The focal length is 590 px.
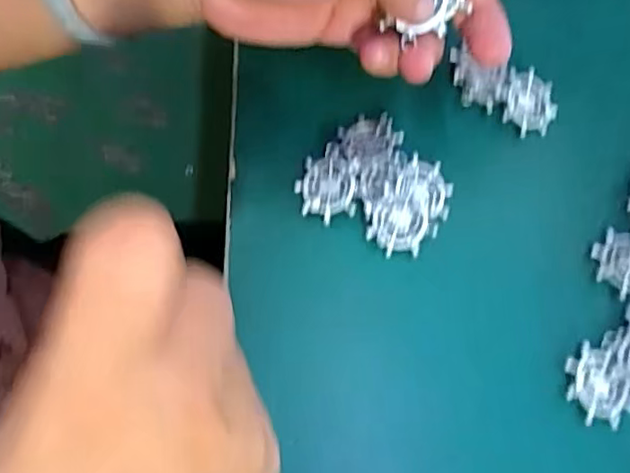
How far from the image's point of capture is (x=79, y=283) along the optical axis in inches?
4.91

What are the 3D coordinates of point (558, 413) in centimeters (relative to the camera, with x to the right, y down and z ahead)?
(10.4, 7.6, 25.6)

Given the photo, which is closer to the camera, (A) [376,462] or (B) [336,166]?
(A) [376,462]

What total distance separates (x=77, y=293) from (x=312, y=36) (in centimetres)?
16.2

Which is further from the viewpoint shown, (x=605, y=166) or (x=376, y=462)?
(x=605, y=166)

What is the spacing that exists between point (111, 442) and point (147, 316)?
27mm

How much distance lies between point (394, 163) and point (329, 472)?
0.142m

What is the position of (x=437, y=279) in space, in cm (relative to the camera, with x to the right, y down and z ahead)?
(5.6, 2.0, 27.4)

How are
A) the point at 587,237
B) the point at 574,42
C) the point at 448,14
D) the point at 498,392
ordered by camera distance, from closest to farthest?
1. the point at 448,14
2. the point at 498,392
3. the point at 587,237
4. the point at 574,42

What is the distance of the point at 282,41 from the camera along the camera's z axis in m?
0.243

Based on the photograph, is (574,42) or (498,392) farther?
(574,42)

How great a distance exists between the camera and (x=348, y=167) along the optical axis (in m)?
0.281

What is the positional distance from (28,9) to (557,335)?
25.7cm

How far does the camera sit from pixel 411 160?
0.936 ft

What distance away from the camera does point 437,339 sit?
268 millimetres

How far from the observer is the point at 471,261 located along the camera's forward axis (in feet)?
0.915

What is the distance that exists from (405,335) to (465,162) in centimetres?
9.4

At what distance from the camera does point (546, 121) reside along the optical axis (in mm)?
306

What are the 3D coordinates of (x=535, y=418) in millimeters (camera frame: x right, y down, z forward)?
(94, 78, 256)

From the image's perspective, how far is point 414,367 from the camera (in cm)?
26.5

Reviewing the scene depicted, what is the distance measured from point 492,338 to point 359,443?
75 millimetres

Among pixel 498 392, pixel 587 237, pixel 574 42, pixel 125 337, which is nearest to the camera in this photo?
pixel 125 337

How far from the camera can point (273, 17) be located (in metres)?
0.228
